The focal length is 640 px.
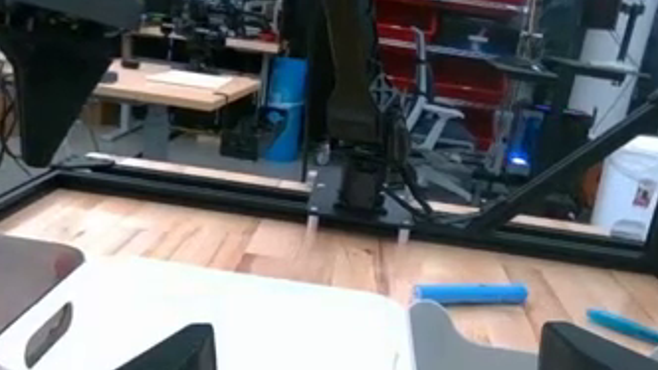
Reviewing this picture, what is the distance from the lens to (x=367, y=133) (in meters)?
0.73

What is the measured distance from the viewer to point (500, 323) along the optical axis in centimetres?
58.8

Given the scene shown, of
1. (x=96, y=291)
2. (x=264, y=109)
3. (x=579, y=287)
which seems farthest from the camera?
(x=264, y=109)

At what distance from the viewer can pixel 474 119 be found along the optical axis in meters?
3.81

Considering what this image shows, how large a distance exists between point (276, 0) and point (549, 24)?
1650 millimetres

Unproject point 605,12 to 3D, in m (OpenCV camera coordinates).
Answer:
(1.571, -0.972, 3.740)

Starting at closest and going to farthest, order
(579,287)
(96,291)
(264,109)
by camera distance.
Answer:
(96,291) → (579,287) → (264,109)

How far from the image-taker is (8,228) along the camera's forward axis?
653 mm

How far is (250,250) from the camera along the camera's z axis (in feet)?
2.25

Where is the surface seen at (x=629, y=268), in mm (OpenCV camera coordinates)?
(369, 103, 780)

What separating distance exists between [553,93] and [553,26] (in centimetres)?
44.3

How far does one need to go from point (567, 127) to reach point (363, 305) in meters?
3.75

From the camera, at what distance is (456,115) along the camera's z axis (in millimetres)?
3668

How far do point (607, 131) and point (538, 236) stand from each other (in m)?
0.15

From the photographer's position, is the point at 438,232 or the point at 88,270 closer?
the point at 88,270

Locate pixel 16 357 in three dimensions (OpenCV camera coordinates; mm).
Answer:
(-139, 77, 278)

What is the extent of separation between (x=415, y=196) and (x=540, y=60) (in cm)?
325.6

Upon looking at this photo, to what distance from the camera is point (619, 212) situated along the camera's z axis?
3.33 metres

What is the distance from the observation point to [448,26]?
3.72 m

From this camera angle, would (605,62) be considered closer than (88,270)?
No

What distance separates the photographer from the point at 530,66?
12.175ft

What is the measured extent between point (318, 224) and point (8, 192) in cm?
35.5

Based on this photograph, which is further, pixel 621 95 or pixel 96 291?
pixel 621 95
